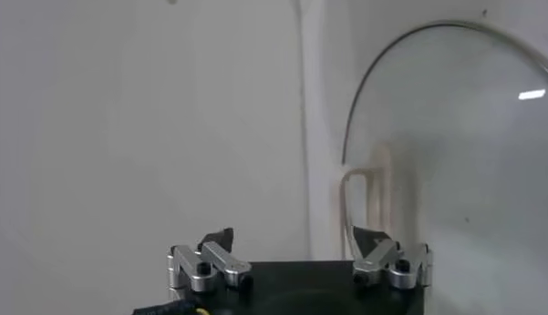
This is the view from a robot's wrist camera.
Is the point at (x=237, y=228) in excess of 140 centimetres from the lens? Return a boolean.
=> false
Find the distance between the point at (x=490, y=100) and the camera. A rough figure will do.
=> 17 centimetres
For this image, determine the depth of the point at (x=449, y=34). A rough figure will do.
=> 19 centimetres
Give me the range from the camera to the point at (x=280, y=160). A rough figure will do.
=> 58 centimetres
